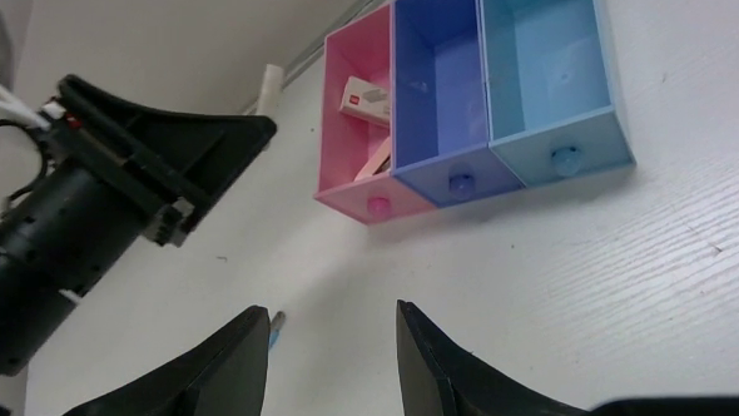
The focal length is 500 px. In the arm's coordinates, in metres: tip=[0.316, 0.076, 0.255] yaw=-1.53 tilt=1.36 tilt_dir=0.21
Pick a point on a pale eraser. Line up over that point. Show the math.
Pale eraser: pixel (365, 102)
Going straight down, the gripper lands at: (569, 396)
Offset right in the picture ≈ -0.109 m
Offset up in the picture ≈ 0.260 m
Picture right, in the arm's axes = (cos(yaw), sin(yaw)) = (cos(-1.53), sin(-1.53)) = (0.041, -0.999)
Picture up, in the arm's axes = (-sin(yaw), cos(yaw)) = (0.999, 0.041)
Move = offset right × picture right + offset up × picture up = -0.109 × (0.041, -0.999) + 0.260 × (0.999, 0.041) = (0.255, 0.120) m
Goal = tip + move = (0.316, 0.076) + (0.255, 0.120) = (0.571, 0.196) m
Length of the move = √(0.255² + 0.120²) = 0.282 m
Lined up before the move (within 0.02 m)? 0.282 ≥ 0.02, so no
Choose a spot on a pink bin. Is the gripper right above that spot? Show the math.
Pink bin: pixel (356, 49)
Going straight down, the gripper lands at: (569, 396)
Offset right in the picture ≈ -0.112 m
Offset up in the picture ≈ 0.320 m
Picture right, in the arm's axes = (cos(yaw), sin(yaw)) = (cos(-1.53), sin(-1.53)) = (0.041, -0.999)
Picture up, in the arm's axes = (-sin(yaw), cos(yaw)) = (0.999, 0.041)
Move = offset right × picture right + offset up × picture up = -0.112 × (0.041, -0.999) + 0.320 × (0.999, 0.041) = (0.315, 0.125) m
Goal = tip + move = (0.316, 0.076) + (0.315, 0.125) = (0.631, 0.201) m
Length of the move = √(0.315² + 0.125²) = 0.339 m
Lined up (within 0.02 m)? 0.339 ≥ 0.02, so no
